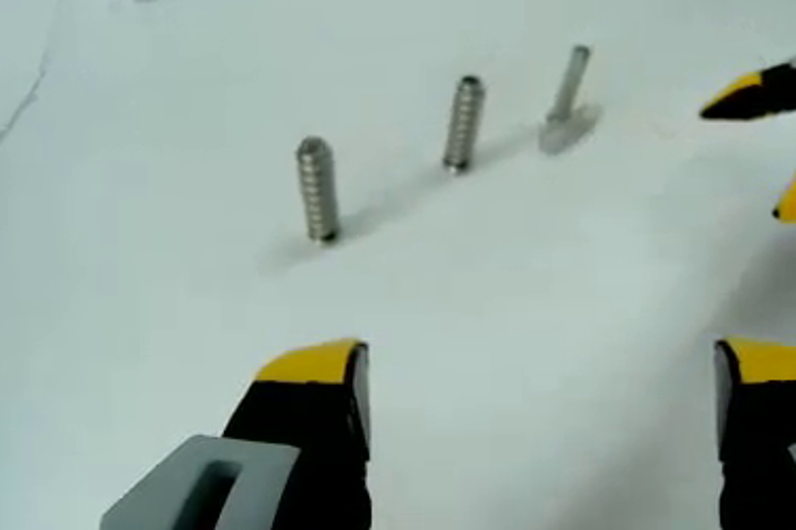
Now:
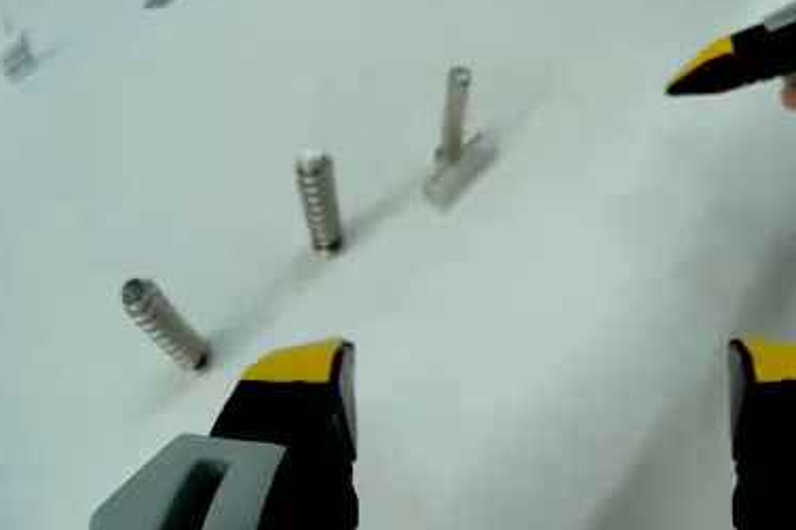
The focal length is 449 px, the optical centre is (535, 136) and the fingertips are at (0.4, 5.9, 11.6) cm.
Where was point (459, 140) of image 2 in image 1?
[569, 106]
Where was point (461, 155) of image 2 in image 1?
[569, 119]
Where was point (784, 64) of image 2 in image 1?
out of view
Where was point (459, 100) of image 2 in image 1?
[578, 70]
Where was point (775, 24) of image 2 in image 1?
out of view
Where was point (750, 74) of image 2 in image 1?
[775, 106]
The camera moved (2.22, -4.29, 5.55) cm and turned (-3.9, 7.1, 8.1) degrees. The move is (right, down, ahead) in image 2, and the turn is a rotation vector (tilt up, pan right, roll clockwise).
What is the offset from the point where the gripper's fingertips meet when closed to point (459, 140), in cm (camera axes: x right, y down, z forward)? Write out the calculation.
In image 1: (569, 106)
Lens distortion: small
Without the rotation = (569, 106) rotated by (3.9, -7.1, -8.1) degrees = (507, 75)
Disparity in y = 75 - 140 = -65 px
Pixels from centre = 75 - 136 = -61 px
Depth = (focal length * move down - pixels from centre * move ahead) / disparity = (449 * (-4.29) - (-61) * 5.55) / (-65) = (-1926.21 - (-338.55)) / (-65) = -1587.66 / (-65) = 24.4 cm
Right of the camera = (x - centre x) * depth / focal length = (459 - 535) * 24.4 / 449 = -4.1 cm
Down from the camera = (y - centre y) * depth / focal length = (140 - 136) * 24.4 / 449 = 0.2 cm
Offset = (right, down, depth) - fingertips = (-4.1, 0.2, 24.4) - (0.4, 5.9, 11.6) = (-4.5, -5.7, 12.8) cm
If I closed now, would that point be between the fingertips? no
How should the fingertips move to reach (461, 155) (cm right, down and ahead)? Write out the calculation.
In image 1: (569, 119)
Lens distortion: small
Without the rotation = (569, 119) rotated by (3.9, -7.1, -8.1) degrees = (509, 88)
Disparity in y = 88 - 155 = -67 px
Pixels from centre = 88 - 136 = -48 px
Depth = (focal length * move down - pixels from centre * move ahead) / disparity = (449 * (-4.29) - (-48) * 5.55) / (-67) = (-1926.21 - (-266.4)) / (-67) = -1659.81 / (-67) = 24.8 cm
Right of the camera = (x - centre x) * depth / focal length = (461 - 535) * 24.8 / 449 = -4.1 cm
Down from the camera = (y - centre y) * depth / focal length = (155 - 136) * 24.8 / 449 = 1.0 cm
Offset = (right, down, depth) - fingertips = (-4.1, 1.0, 24.8) - (0.4, 5.9, 11.6) = (-4.5, -4.9, 13.2) cm
If I closed now, would that point be between the fingertips? no
